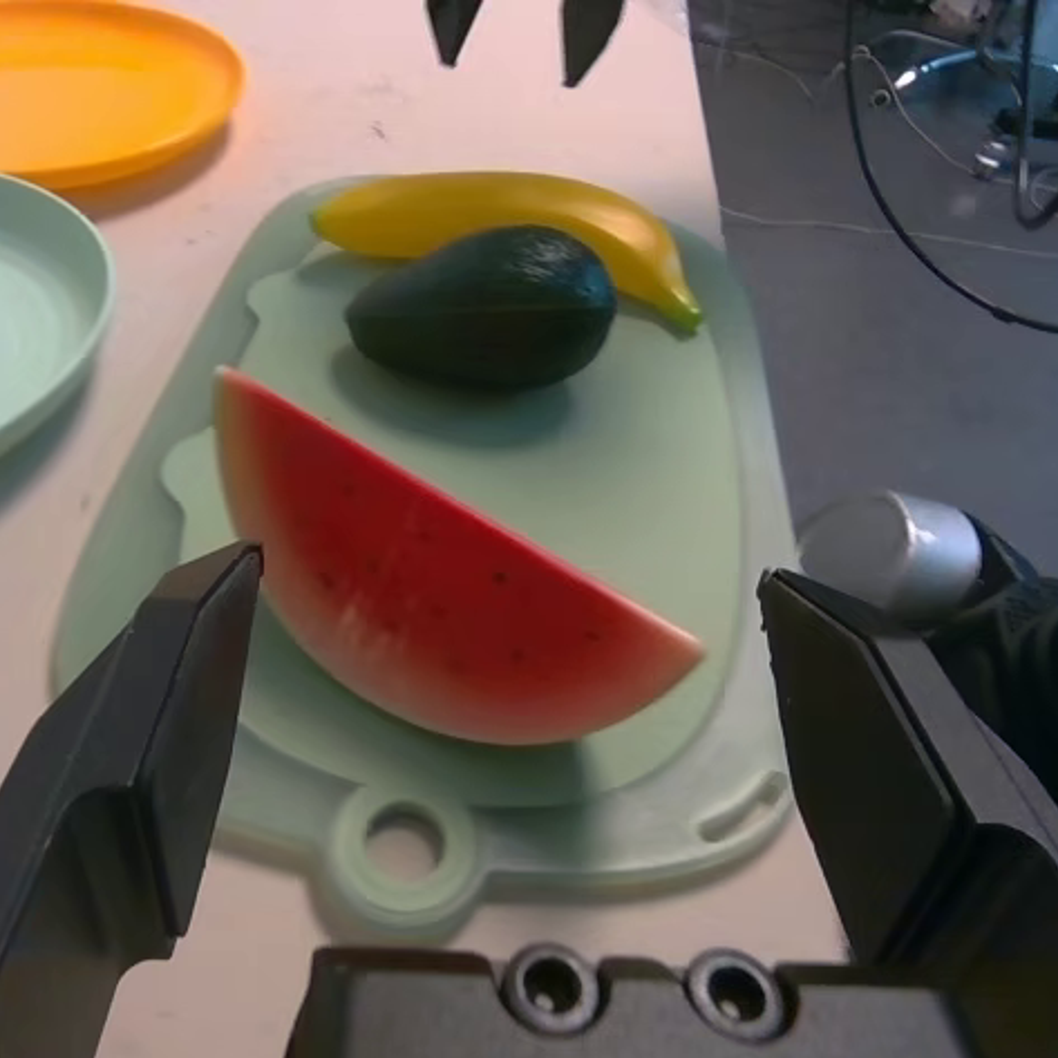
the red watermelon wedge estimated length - 103 mm
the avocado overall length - 84 mm
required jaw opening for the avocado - 48 mm
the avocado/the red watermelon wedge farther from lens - the avocado
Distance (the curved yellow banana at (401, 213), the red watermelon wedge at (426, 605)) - 198 mm
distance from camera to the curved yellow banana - 331 mm
